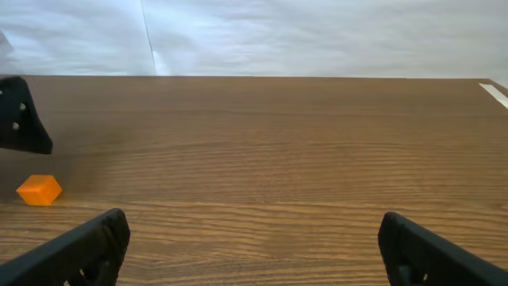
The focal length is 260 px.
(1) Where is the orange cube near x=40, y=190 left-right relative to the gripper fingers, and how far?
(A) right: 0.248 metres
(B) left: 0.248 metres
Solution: B
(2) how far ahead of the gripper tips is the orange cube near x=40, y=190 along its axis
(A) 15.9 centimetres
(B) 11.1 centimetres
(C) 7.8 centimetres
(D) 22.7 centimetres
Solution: A
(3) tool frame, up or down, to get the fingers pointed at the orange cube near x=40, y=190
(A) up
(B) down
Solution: B
